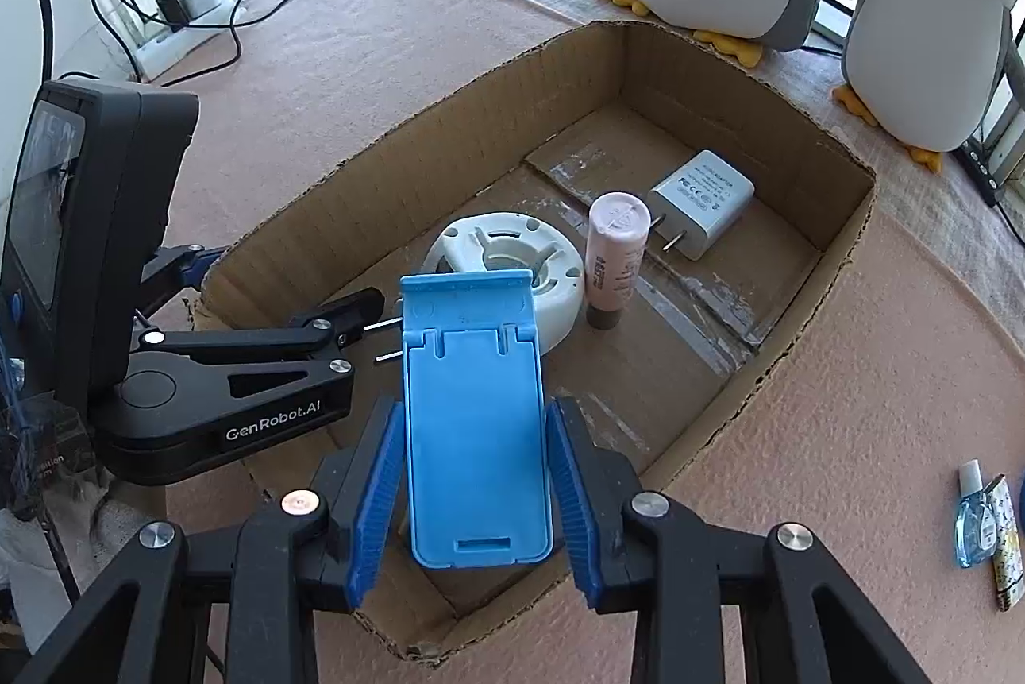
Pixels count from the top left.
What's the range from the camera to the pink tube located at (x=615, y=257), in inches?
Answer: 6.1 in or so.
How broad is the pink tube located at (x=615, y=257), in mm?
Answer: Around 20 mm, I'd say.
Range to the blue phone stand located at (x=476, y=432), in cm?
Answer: I'd say 11.7 cm.
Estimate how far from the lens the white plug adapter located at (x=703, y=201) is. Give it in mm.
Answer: Maybe 201 mm.
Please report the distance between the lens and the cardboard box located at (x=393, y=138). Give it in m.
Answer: Close to 0.203 m.
